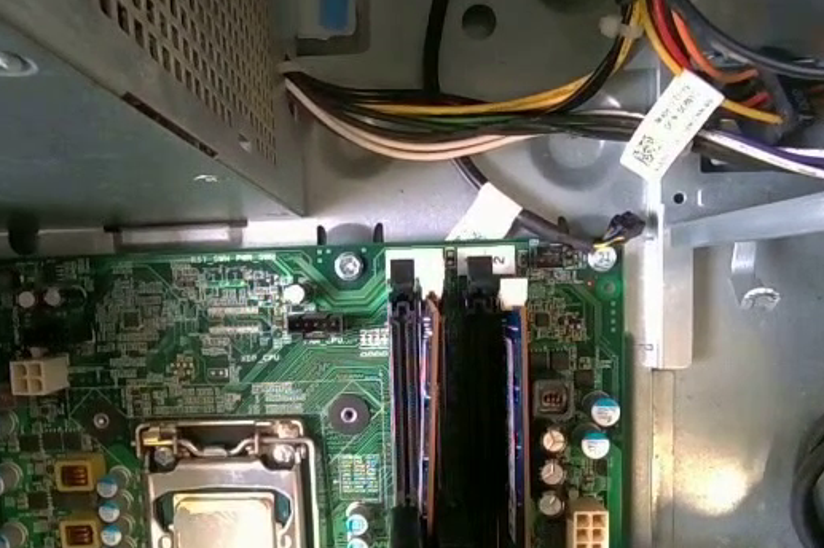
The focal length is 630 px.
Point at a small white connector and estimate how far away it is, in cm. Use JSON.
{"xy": [39, 375], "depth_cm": 18.0}
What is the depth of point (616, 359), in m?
0.18
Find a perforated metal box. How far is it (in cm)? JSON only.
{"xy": [145, 115], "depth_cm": 7.3}
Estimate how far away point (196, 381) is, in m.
0.19
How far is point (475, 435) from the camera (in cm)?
16.3
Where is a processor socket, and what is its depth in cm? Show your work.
Location: (230, 483)
Opposite edges: (149, 522), (315, 502)
Size in pixels = √((315 - 149)² + (522 - 502)²) = 167 px
Real size ≈ 5.0 cm
Distance from the camera = focal length · real size / size in pixels = 630 · 5.0 / 167 = 18.9 cm
